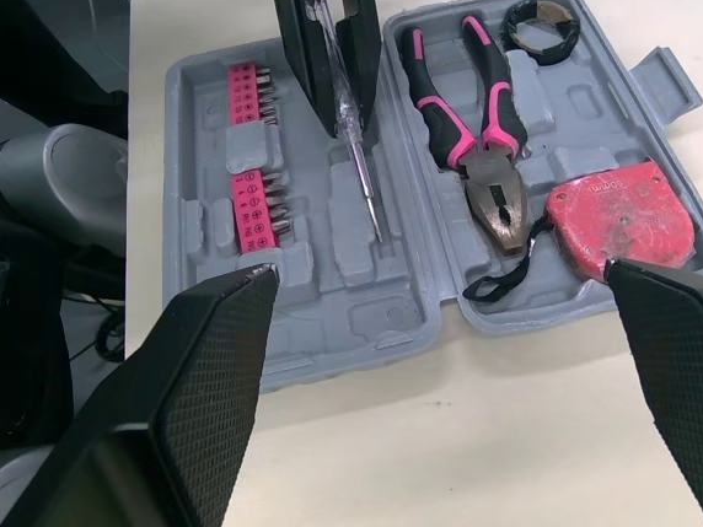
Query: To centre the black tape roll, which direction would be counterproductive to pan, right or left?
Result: Left.
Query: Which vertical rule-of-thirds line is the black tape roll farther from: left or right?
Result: Left.
